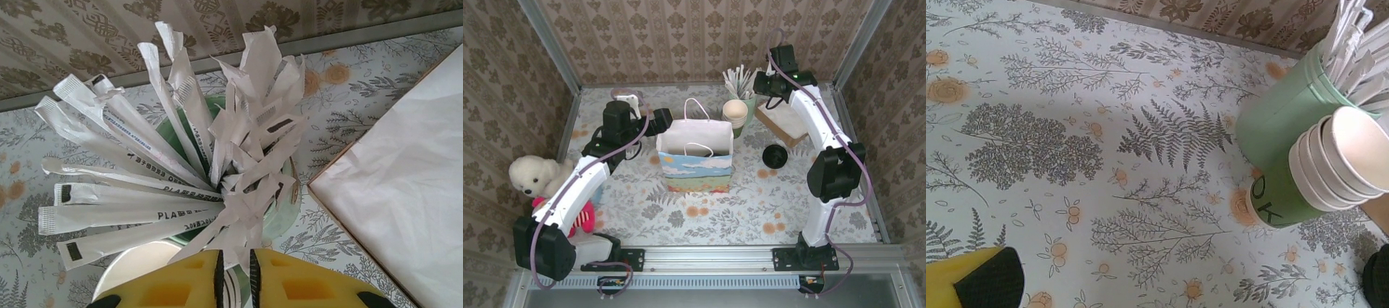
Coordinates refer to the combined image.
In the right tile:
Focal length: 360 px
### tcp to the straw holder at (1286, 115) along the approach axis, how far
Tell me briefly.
Approximately 0.306 m.

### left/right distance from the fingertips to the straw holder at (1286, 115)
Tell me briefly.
Roughly 0.104 m right.

